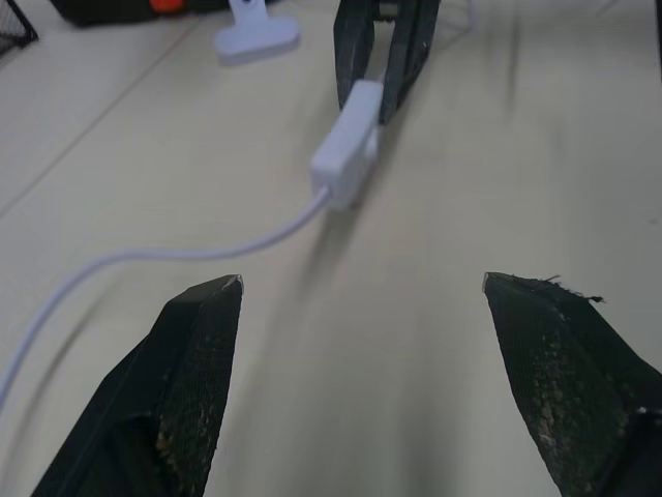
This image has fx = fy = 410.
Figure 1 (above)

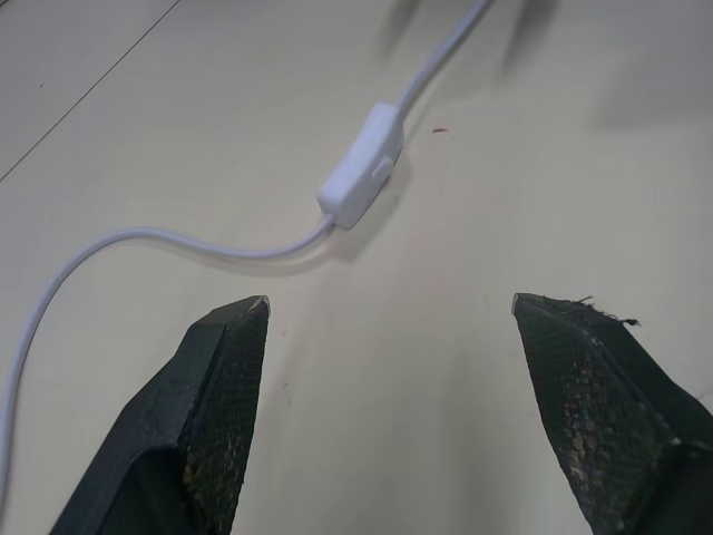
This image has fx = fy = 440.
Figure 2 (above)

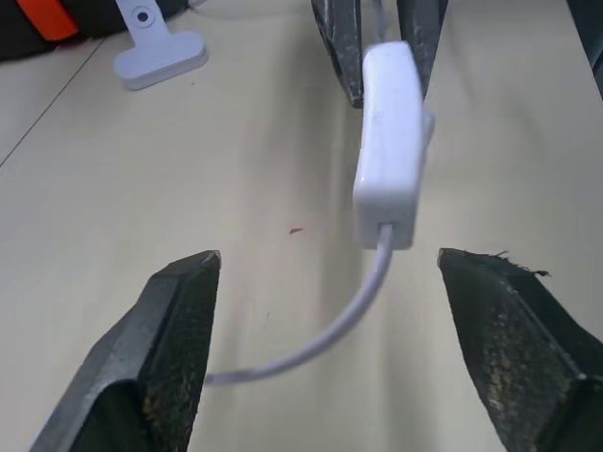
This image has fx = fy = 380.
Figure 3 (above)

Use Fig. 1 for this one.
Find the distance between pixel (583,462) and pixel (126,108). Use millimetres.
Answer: ~392 mm
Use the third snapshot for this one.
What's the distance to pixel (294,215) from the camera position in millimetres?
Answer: ~207 mm
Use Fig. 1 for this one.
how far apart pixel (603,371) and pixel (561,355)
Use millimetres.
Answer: ~9 mm
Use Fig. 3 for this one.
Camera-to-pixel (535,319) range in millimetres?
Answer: ~64 mm
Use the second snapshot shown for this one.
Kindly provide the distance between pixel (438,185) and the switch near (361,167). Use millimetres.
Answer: ~40 mm
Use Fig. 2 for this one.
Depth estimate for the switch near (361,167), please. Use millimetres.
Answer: ~188 mm
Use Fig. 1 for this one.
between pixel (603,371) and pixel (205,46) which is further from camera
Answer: pixel (205,46)
